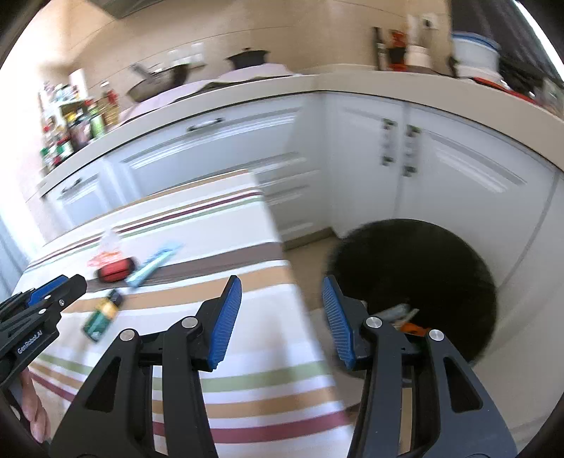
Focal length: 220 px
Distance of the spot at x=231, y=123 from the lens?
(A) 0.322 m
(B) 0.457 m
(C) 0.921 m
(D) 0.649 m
D
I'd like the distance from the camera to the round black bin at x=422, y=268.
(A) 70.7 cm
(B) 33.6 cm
B
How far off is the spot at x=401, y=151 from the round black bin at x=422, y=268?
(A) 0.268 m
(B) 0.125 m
A
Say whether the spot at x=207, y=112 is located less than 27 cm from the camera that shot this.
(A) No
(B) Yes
A
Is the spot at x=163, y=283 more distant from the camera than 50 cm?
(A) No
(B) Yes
A
